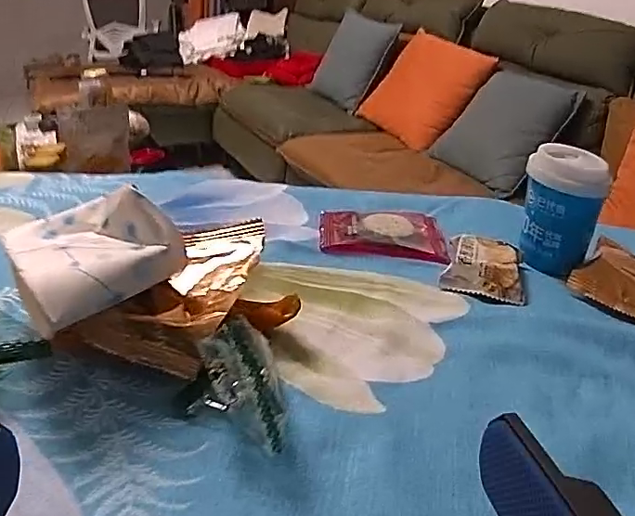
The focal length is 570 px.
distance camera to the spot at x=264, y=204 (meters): 0.432
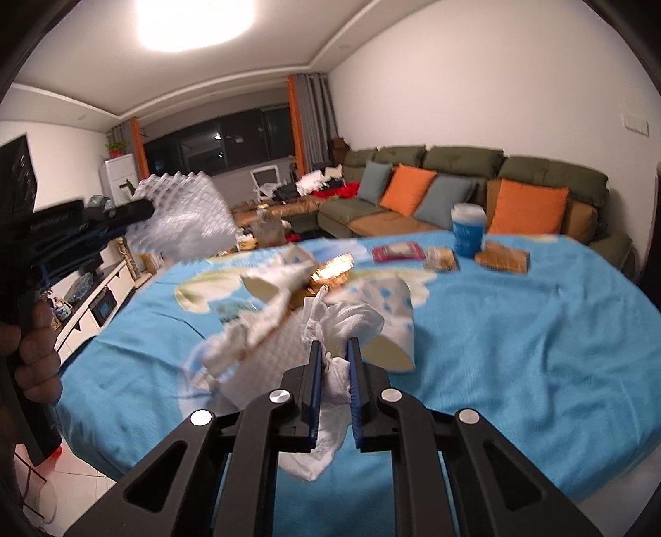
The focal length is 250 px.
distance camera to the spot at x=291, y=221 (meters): 2.607
